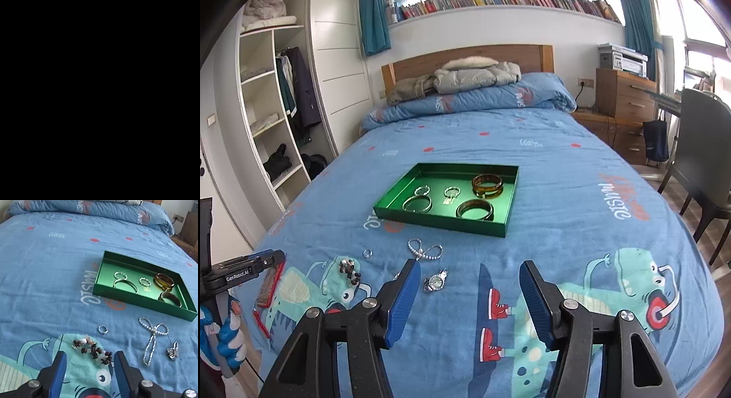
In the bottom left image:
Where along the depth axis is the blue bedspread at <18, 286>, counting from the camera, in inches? 14.1 in
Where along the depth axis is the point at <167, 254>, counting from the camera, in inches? 31.4 in
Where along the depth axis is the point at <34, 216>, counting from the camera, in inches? 38.3 in
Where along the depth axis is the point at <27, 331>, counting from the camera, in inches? 10.7 in
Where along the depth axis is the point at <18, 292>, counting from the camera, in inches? 13.4 in
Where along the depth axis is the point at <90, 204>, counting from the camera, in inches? 44.6 in
